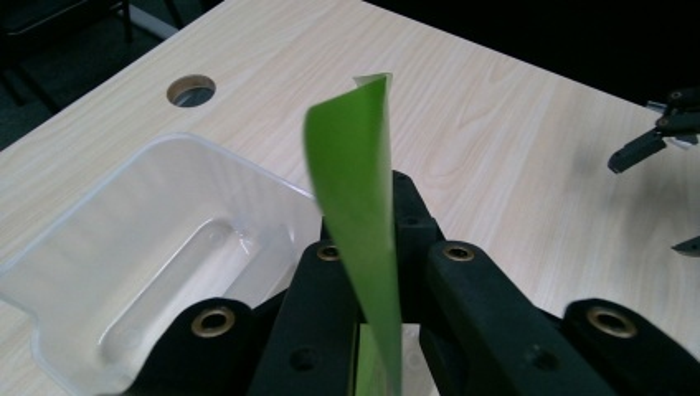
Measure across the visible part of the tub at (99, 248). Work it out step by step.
True size ≈ 15.9 cm
Edges: (32, 342), (274, 176)
Size in the image = √((274 − 32)² + (342 − 176)²) = 293 px
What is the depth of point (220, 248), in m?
0.283
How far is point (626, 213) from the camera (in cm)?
32.0
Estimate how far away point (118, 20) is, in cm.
145.3
